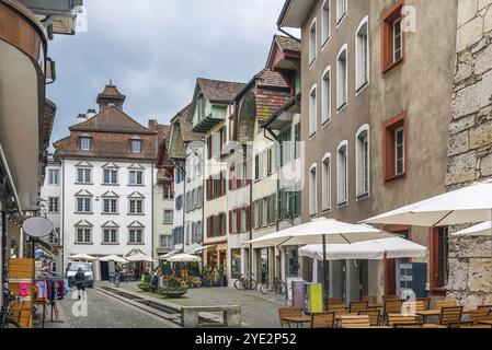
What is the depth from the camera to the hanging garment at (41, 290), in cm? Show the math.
Opposite edges: (41, 280), (42, 298)
Actual size parallel to the image plane ≈ 38.7 cm
Size in the image = √((42 - 41)² + (298 - 280)²) = 18 px
Focal length ≈ 770 px
Depth = focal length × actual size / size in the image = 770 × 38.7 / 18 = 1655.5 cm
